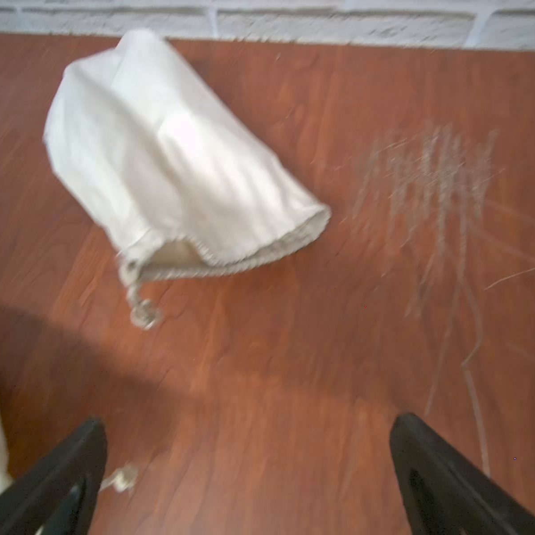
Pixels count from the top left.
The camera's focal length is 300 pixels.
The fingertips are 12.9 centimetres off the table.
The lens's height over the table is 23.6 centimetres.
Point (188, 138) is 6.5 centimetres above the table.
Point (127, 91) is 7.1 centimetres above the table.
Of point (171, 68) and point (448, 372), point (171, 68) is higher.
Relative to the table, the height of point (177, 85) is 6.8 centimetres.
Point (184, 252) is 8.0 centimetres above the table.
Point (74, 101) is 8.5 centimetres above the table.
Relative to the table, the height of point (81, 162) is 8.8 centimetres.
